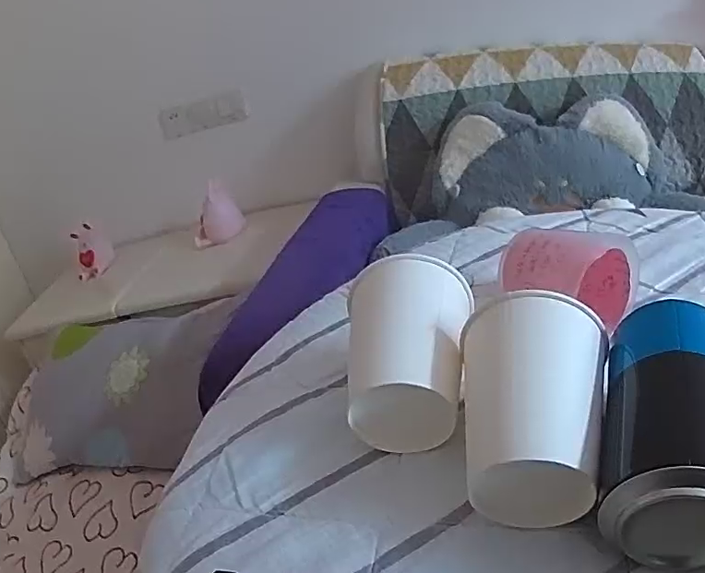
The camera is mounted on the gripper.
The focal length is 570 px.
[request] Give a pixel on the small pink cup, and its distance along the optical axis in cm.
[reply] <576, 265>, 29.9 centimetres
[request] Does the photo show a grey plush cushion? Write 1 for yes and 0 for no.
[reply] 1
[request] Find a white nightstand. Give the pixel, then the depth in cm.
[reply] <150, 275>, 134.3 centimetres
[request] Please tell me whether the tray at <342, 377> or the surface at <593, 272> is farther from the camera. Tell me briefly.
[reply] I can't tell, because I don't see any tray.
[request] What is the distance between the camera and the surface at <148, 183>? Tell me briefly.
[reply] Roughly 151.4 centimetres from the viewpoint.
